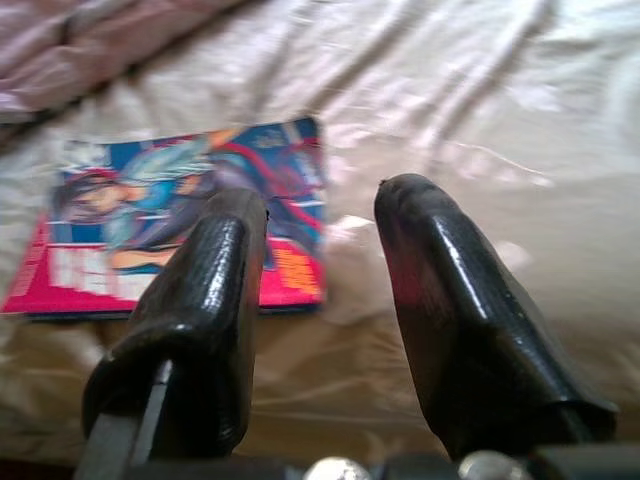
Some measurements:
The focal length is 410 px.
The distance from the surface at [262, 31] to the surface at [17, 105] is 9.3 in.
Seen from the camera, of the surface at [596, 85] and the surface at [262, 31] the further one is the surface at [262, 31].
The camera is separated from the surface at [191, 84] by 14.9 in.
